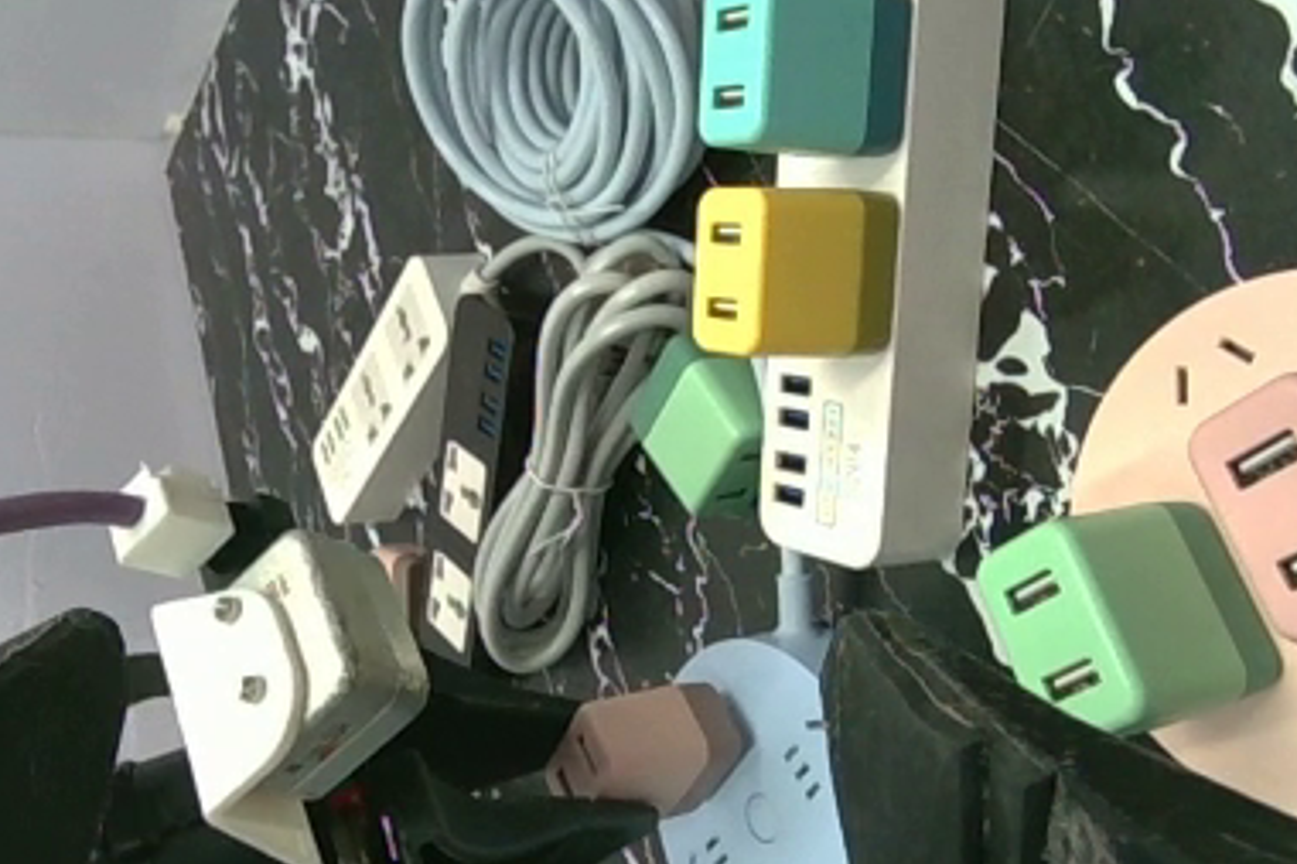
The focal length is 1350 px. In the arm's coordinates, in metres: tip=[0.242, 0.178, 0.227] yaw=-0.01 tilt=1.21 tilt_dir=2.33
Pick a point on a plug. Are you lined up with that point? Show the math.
Plug: at (1124, 612)
Where the gripper would land if lowered straight down: (1233, 533)
Error right in the picture: about -0.023 m
Error up in the picture: about -0.018 m
Picture right, in the arm's axes = (cos(yaw), sin(yaw)) = (cos(-0.01), sin(-0.01)) = (1.000, -0.010)
Picture up, in the arm's axes = (-sin(yaw), cos(yaw)) = (0.010, 1.000)
Move = error right * picture right + error up * picture up = -0.023 * (1.000, -0.010) + (-0.018) * (0.010, 1.000) = (-0.023, -0.018) m
Target = tip + move = (0.242, 0.178) + (-0.023, -0.018) = (0.219, 0.160) m
Length of the move = sqrt((-0.023)^2 + (-0.018)^2) = 0.029 m
Lined up (within 0.02 m)? 0.029 >= 0.02, so no
